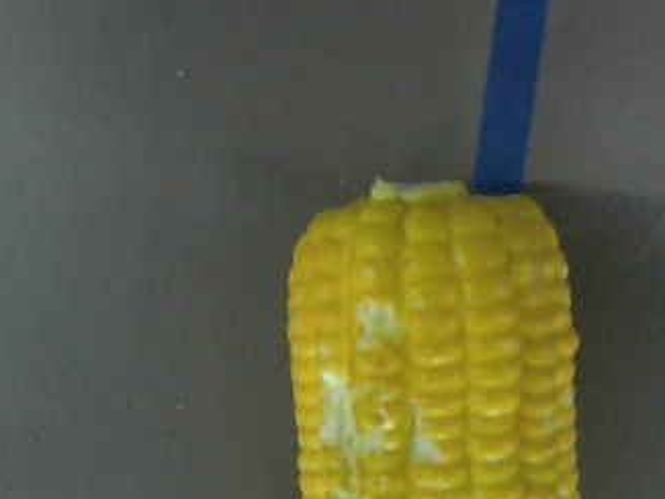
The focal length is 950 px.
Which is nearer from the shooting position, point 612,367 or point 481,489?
point 481,489

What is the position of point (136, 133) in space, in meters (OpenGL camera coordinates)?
(-0.040, 0.023, -0.192)

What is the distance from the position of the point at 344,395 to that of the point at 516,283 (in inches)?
1.28

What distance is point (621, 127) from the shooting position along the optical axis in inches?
7.41

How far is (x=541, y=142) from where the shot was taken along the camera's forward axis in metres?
0.189

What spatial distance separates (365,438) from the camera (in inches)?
5.87

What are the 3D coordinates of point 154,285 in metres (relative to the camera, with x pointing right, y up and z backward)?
(-0.037, -0.007, -0.194)

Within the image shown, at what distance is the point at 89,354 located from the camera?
0.196 metres

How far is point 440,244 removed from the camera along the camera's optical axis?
0.146 m

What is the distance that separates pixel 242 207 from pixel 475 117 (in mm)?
50

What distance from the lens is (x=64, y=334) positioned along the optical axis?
0.196 meters

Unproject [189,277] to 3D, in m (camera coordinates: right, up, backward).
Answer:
(-0.029, -0.006, -0.194)

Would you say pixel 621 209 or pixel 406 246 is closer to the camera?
pixel 406 246

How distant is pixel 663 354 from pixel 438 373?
6.9 cm

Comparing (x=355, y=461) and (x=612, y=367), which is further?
(x=612, y=367)

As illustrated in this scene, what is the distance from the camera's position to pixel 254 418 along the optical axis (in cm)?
19.5

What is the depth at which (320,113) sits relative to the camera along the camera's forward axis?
0.191 meters

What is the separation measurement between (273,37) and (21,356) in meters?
0.084

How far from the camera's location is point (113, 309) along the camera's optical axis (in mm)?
195

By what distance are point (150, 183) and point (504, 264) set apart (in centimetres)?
8.0

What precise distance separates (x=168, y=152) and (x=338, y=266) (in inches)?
2.28
